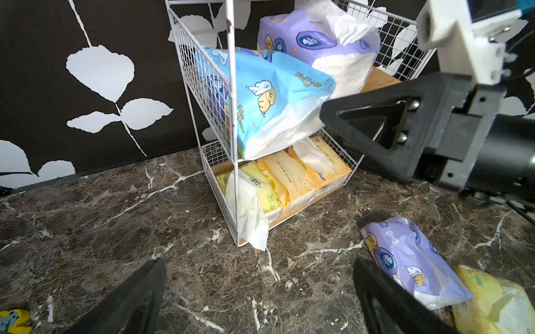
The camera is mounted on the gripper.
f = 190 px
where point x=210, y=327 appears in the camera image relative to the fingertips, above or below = below
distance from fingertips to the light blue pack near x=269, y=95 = 13.6 centimeters
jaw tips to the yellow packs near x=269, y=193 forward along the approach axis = 23.4 centimeters
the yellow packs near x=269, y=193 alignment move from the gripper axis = 1.4 centimeters to the right; 12.4 centimeters down
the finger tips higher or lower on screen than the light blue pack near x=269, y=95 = lower
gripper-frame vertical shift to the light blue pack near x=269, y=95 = 6.1 centimeters up
